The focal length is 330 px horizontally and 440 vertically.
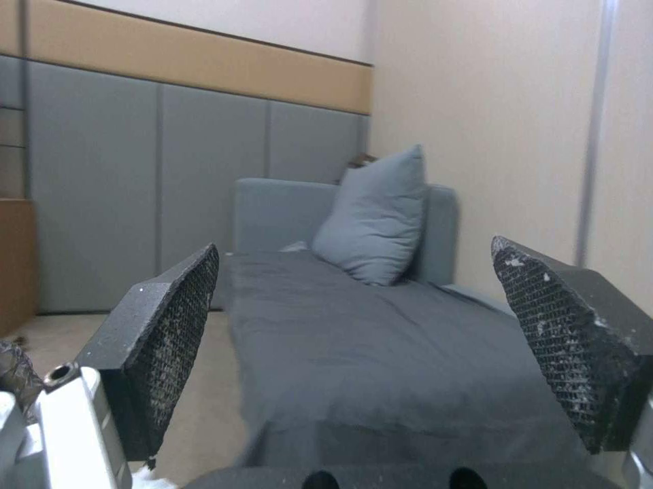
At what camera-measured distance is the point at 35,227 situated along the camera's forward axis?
56.47 inches

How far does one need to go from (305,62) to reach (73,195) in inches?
46.05

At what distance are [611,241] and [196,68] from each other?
5.324 feet

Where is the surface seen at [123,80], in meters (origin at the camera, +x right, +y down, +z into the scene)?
(-0.928, -0.561, 1.485)

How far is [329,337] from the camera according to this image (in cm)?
56.1

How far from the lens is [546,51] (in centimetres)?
85.0

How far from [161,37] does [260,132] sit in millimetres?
538

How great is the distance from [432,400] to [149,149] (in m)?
1.551

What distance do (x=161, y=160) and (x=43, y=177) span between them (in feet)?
1.587

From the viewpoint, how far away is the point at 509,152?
0.897 metres

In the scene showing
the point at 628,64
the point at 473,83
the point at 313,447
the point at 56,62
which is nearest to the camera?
the point at 313,447

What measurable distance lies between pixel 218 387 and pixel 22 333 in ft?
2.930

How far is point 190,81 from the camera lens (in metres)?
1.555

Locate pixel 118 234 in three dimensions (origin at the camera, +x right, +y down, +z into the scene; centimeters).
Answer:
(-97.9, -3.7, 153.5)

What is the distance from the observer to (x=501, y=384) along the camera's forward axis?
1.545 ft

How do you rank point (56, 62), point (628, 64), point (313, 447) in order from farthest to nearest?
point (56, 62) > point (628, 64) > point (313, 447)

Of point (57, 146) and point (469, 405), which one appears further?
point (57, 146)

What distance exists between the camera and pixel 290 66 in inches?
65.41

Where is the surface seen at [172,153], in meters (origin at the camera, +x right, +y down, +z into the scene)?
(-0.736, -0.324, 1.556)

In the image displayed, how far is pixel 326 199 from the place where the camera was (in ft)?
5.023

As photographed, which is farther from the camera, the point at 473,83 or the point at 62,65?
the point at 62,65

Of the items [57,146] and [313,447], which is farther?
[57,146]

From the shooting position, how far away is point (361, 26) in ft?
5.763
